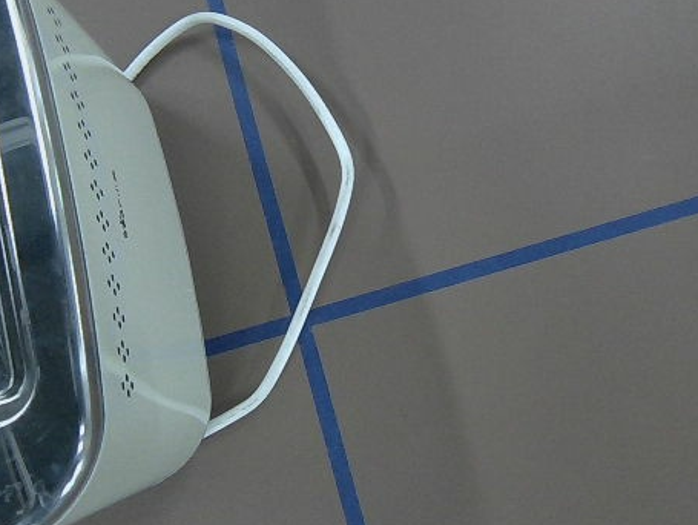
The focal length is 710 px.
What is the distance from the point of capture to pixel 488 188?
17.01 inches

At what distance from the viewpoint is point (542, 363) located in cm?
41.5

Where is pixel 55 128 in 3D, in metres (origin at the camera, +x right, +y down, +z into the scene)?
(-0.110, -0.050, 0.271)

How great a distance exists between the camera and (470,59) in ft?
1.457

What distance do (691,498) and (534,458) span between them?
90 mm

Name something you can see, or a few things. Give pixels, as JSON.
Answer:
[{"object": "white cord", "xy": [338, 218]}]

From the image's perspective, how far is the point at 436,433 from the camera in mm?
414

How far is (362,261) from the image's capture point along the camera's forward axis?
16.97 inches

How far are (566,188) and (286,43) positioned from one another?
19.9 centimetres

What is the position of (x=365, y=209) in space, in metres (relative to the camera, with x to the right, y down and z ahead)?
(0.010, -0.032, 0.436)

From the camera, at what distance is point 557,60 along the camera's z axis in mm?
440

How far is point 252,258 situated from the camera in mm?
436

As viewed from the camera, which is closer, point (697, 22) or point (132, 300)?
point (132, 300)

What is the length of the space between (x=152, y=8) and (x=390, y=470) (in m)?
0.326

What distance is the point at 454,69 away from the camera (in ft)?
1.456

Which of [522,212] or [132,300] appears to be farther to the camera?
[522,212]

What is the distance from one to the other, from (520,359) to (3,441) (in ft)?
0.906

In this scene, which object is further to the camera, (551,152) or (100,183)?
(551,152)
